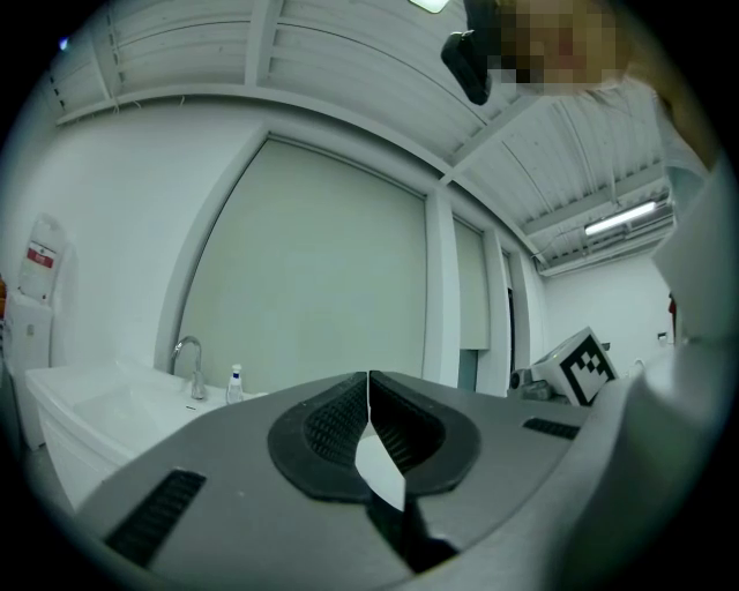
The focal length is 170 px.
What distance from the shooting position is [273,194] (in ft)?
3.037

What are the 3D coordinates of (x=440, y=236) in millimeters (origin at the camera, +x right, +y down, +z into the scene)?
(565, -442, 1268)

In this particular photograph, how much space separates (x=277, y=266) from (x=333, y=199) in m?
0.605

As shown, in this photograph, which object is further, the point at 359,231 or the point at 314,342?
the point at 359,231

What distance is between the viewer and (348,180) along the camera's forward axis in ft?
3.908

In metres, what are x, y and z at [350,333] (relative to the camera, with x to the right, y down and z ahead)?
(-0.100, 0.229, 0.958)

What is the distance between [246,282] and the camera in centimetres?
77.9

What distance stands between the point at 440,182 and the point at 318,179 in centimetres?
113.0

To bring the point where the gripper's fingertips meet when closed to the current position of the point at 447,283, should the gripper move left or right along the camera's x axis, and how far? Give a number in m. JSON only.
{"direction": "right", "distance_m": 0.556}

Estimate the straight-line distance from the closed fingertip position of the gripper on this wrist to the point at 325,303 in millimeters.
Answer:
859

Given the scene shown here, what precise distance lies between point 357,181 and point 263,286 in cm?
103.9

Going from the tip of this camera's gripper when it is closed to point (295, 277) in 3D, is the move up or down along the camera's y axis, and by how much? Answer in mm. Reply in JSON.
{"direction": "up", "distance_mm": 133}

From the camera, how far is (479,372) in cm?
154.5

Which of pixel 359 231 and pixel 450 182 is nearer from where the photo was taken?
pixel 359 231

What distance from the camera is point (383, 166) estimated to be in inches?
49.64

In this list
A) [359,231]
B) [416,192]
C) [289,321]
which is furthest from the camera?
[416,192]

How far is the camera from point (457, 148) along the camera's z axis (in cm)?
122.1

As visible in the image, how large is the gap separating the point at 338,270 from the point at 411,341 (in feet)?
2.162

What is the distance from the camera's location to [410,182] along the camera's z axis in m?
1.396

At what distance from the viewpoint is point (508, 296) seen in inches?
78.91

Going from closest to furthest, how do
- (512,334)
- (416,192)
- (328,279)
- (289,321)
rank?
(289,321), (328,279), (416,192), (512,334)

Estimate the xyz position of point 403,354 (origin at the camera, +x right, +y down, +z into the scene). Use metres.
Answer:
(0.228, 0.405, 1.074)

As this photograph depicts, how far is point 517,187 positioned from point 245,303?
268.8cm

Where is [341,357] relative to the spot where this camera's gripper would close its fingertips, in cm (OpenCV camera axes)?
(-15.4, 30.0, 79.6)

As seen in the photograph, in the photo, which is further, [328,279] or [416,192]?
[416,192]

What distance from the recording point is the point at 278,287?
0.846 m

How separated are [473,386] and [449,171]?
84.36 inches
